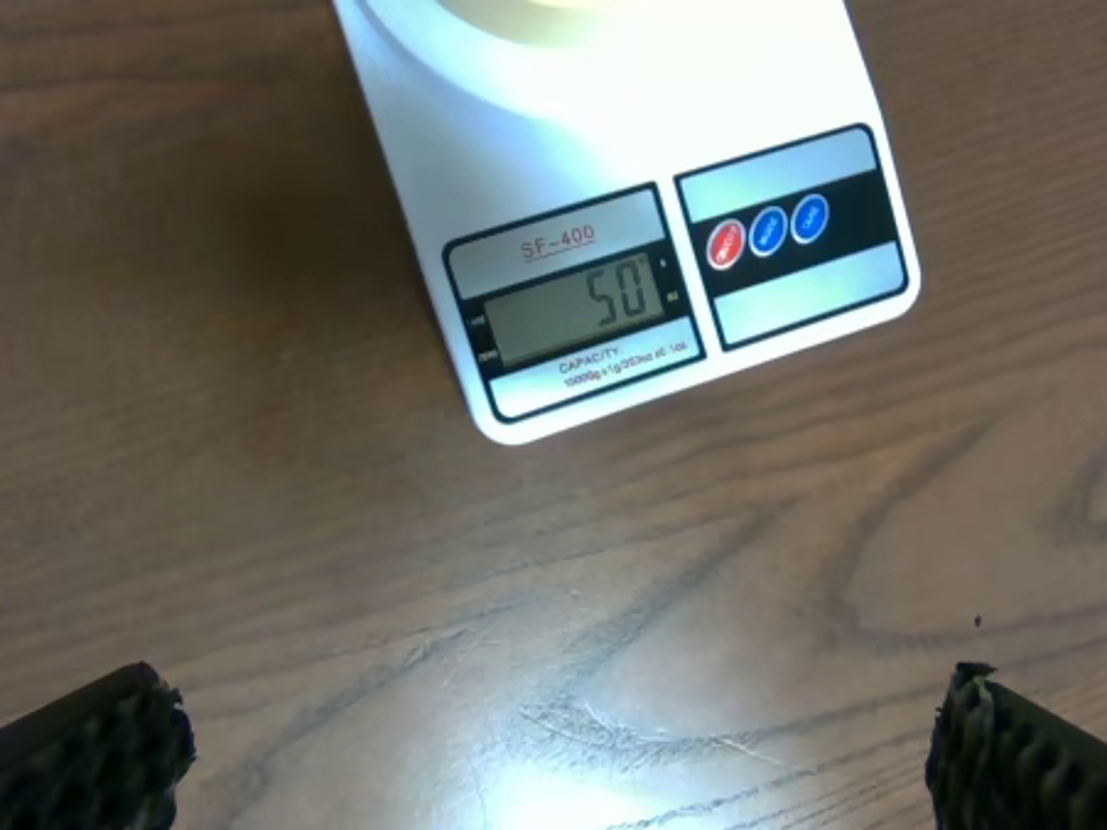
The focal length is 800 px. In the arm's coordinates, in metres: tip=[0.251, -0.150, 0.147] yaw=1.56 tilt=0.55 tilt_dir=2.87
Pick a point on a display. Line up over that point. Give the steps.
Display: pixel (597, 303)
Going straight down, the gripper lands at: (485, 586)
Gap right in the picture ≈ 0.030 m
Gap up in the picture ≈ 0.085 m
Picture right, in the arm's axes = (cos(yaw), sin(yaw)) = (cos(1.56), sin(1.56)) = (0.011, 1.000)
Picture up, in the arm's axes = (-sin(yaw), cos(yaw)) = (-1.000, 0.011)
Move = gap right × picture right + gap up × picture up = 0.030 × (0.011, 1.000) + 0.085 × (-1.000, 0.011) = (-0.085, 0.031) m
Goal = tip + move = (0.251, -0.150) + (-0.085, 0.031) = (0.166, -0.119) m
Length of the move = √((-0.085)² + 0.031²) = 0.090 m
Lined up before the move (within 0.02 m)? 0.090 ≥ 0.02, so no
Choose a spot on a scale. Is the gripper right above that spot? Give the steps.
Scale: pixel (636, 143)
Going straight down, the gripper lands at: (485, 586)
Gap right in the picture ≈ 0.041 m
Gap up in the picture ≈ 0.132 m
Picture right, in the arm's axes = (cos(yaw), sin(yaw)) = (cos(1.56), sin(1.56)) = (0.011, 1.000)
Picture up, in the arm's axes = (-sin(yaw), cos(yaw)) = (-1.000, 0.011)
Move = gap right × picture right + gap up × picture up = 0.041 × (0.011, 1.000) + 0.132 × (-1.000, 0.011) = (-0.132, 0.042) m
Goal = tip + move = (0.251, -0.150) + (-0.132, 0.042) = (0.119, -0.108) m
Length of the move = √((-0.132)² + 0.042²) = 0.139 m
Lined up (within 0.02 m)? 0.139 ≥ 0.02, so no
